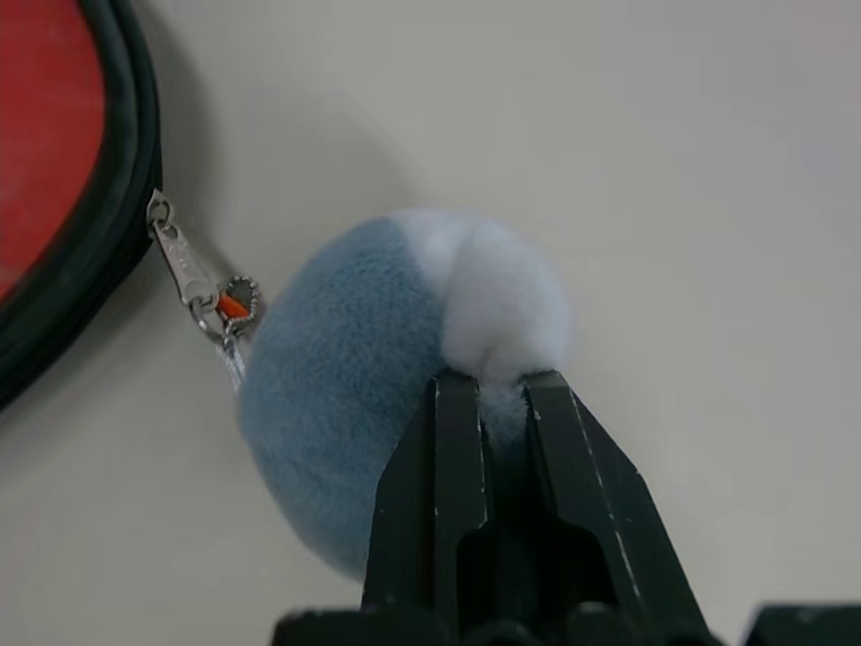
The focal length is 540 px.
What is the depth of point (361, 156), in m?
0.17
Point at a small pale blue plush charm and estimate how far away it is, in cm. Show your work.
Location: (420, 292)
Endpoints: (263, 473), (543, 261)
Size in pixels = √((543 - 263)² + (473 - 261)²) = 351 px
Real size ≈ 6.6 cm
Depth = focal length × real size / size in pixels = 540 × 6.6 / 351 = 10.2 cm
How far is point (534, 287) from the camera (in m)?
0.09
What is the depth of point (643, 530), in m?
0.06
